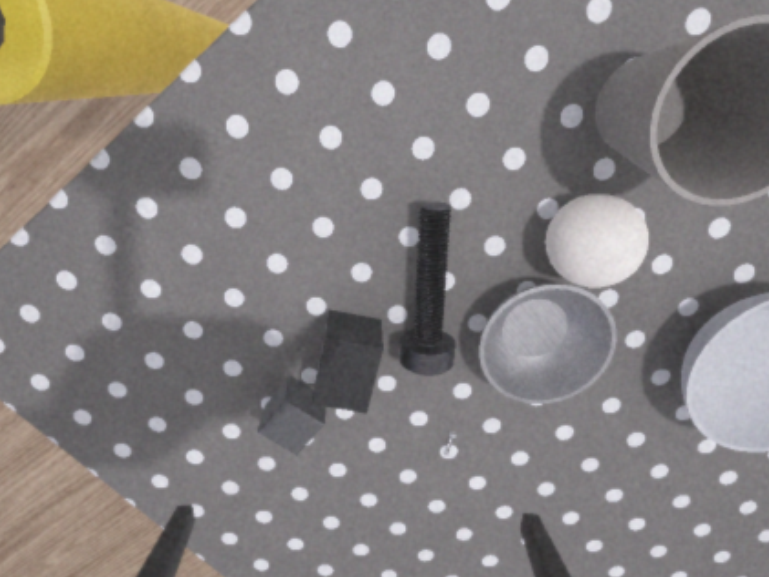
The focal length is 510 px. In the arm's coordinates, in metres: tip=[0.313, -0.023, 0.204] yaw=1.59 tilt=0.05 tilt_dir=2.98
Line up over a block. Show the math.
Block: at (347, 362)
Where the gripper would land: (360, 249)
Offset right in the picture: about -0.007 m
Offset up in the picture: about -0.063 m
Picture right, in the arm's axes = (cos(yaw), sin(yaw)) = (cos(1.59), sin(1.59)) = (-0.019, 1.000)
Picture up, in the arm's axes = (-sin(yaw), cos(yaw)) = (-1.000, -0.019)
Move = offset right * picture right + offset up * picture up = -0.007 * (-0.019, 1.000) + (-0.063) * (-1.000, -0.019) = (0.063, -0.006) m
New position = tip + move = (0.313, -0.023) + (0.063, -0.006) = (0.376, -0.029) m
Length of the move = sqrt(0.063^2 + (-0.006)^2) = 0.063 m
Already lined up (within 0.02 m)? 0.063 >= 0.02, so no
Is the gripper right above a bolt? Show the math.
Bolt: at (428, 338)
Where the gripper would land: (360, 249)
Offset right in the picture: about 0.046 m
Offset up in the picture: about -0.052 m
Picture right, in the arm's axes = (cos(yaw), sin(yaw)) = (cos(1.59), sin(1.59)) = (-0.019, 1.000)
Picture up, in the arm's axes = (-sin(yaw), cos(yaw)) = (-1.000, -0.019)
Move = offset right * picture right + offset up * picture up = 0.046 * (-0.019, 1.000) + (-0.052) * (-1.000, -0.019) = (0.051, 0.047) m
New position = tip + move = (0.313, -0.023) + (0.051, 0.047) = (0.364, 0.024) m
Length of the move = sqrt(0.051^2 + 0.047^2) = 0.069 m
Lined up (within 0.02 m)? 0.069 >= 0.02, so no
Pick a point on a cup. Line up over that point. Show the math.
Cup: at (724, 108)
Where the gripper would land: (360, 249)
Offset right in the picture: about 0.198 m
Offset up in the picture: about 0.094 m
Picture right, in the arm's axes = (cos(yaw), sin(yaw)) = (cos(1.59), sin(1.59)) = (-0.019, 1.000)
Picture up, in the arm's axes = (-sin(yaw), cos(yaw)) = (-1.000, -0.019)
Move = offset right * picture right + offset up * picture up = 0.198 * (-0.019, 1.000) + 0.094 * (-1.000, -0.019) = (-0.098, 0.196) m
New position = tip + move = (0.313, -0.023) + (-0.098, 0.196) = (0.215, 0.173) m
Length of the move = sqrt((-0.098)^2 + 0.196^2) = 0.219 m
Already lined up (within 0.02 m)? 0.219 >= 0.02, so no
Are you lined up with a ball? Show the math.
Ball: at (596, 240)
Where the gripper would land: (360, 249)
Offset right in the picture: about 0.132 m
Offset up in the picture: about 0.025 m
Picture right, in the arm's axes = (cos(yaw), sin(yaw)) = (cos(1.59), sin(1.59)) = (-0.019, 1.000)
Picture up, in the arm's axes = (-sin(yaw), cos(yaw)) = (-1.000, -0.019)
Move = offset right * picture right + offset up * picture up = 0.132 * (-0.019, 1.000) + 0.025 * (-1.000, -0.019) = (-0.028, 0.132) m
New position = tip + move = (0.313, -0.023) + (-0.028, 0.132) = (0.285, 0.109) m
Length of the move = sqrt((-0.028)^2 + 0.132^2) = 0.135 m
Lined up (within 0.02 m)? 0.135 >= 0.02, so no
